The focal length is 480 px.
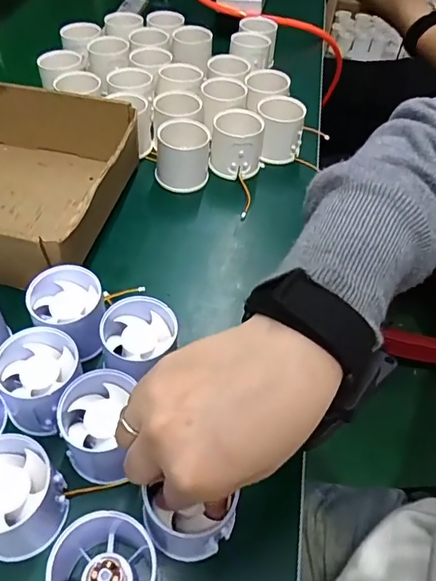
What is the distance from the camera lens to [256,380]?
0.206 m

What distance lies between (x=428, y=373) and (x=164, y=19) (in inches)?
40.70

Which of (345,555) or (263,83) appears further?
(263,83)

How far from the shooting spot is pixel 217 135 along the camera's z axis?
19.17 inches

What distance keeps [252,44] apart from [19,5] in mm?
1017

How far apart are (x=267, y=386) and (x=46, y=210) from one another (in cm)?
33.0

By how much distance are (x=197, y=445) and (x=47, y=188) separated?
0.359 metres

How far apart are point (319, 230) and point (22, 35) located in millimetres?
1377

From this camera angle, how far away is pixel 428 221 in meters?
0.263

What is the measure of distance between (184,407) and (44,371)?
5.63 inches

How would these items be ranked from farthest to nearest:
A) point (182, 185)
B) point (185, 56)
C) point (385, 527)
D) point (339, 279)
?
1. point (185, 56)
2. point (182, 185)
3. point (385, 527)
4. point (339, 279)

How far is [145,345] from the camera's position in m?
0.328

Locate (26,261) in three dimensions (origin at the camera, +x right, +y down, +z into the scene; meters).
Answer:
(-0.143, -0.022, 0.353)

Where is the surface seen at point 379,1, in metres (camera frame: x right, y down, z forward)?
(0.267, -0.478, 0.802)

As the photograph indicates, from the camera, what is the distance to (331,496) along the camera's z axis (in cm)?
51.1

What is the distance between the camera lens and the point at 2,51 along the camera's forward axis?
1.246 metres

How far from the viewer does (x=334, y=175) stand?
282mm

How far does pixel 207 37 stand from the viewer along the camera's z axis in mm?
626

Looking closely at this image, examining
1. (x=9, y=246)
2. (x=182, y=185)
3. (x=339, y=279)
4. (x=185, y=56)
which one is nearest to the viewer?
(x=339, y=279)

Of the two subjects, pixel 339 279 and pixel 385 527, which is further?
pixel 385 527

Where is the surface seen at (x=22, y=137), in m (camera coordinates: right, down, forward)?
(-0.212, -0.166, 0.510)

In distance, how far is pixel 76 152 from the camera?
513 mm

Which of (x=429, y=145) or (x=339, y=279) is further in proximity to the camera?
(x=429, y=145)
